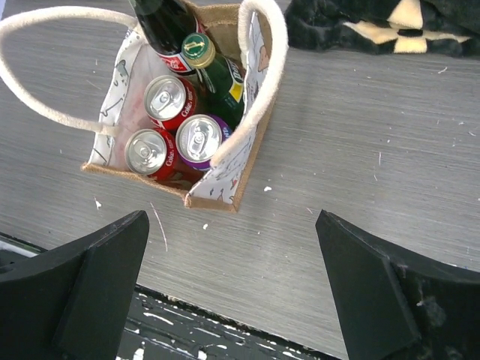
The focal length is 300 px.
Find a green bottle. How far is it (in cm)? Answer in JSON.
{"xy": [220, 78], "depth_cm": 29.3}
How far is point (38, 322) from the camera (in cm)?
7.0
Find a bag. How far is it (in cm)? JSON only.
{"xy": [241, 29], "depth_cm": 24.4}
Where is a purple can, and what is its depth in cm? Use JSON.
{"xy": [202, 133], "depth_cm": 32.3}
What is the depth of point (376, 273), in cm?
8.8
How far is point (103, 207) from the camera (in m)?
0.479
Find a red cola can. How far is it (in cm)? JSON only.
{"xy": [170, 97], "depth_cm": 33.7}
